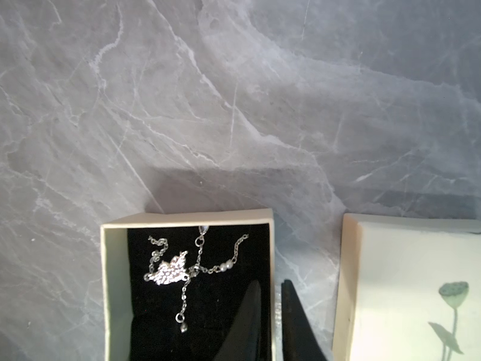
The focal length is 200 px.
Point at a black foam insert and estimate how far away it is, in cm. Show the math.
Location: (215, 292)
Opposite edges: (131, 294), (270, 291)
Size in the image = √((270 - 131)² + (294 - 291)²) = 139 px
Physical size ≈ 7.6 cm
Distance from the camera = focal length · physical size / size in the image = 200 · 7.6 / 139 = 10.9 cm
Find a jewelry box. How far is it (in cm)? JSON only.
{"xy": [147, 319], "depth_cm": 10.9}
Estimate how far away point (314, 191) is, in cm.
13.2
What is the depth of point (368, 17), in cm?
12.9
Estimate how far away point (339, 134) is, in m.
0.13
